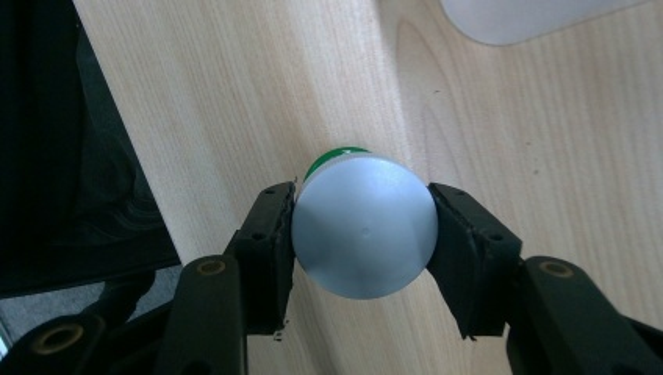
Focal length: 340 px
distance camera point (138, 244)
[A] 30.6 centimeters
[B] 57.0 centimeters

[A] 30.6 centimeters

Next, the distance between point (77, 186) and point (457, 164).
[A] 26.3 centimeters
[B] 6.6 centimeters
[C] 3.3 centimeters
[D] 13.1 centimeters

[A] 26.3 centimeters

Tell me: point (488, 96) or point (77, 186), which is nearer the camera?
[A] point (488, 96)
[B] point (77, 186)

[A] point (488, 96)

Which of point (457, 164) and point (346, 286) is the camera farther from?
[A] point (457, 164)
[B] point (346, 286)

[A] point (457, 164)

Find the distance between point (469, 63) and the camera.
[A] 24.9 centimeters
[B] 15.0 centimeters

[B] 15.0 centimeters

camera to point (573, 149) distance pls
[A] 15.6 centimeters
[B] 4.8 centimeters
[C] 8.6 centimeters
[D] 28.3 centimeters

[A] 15.6 centimeters

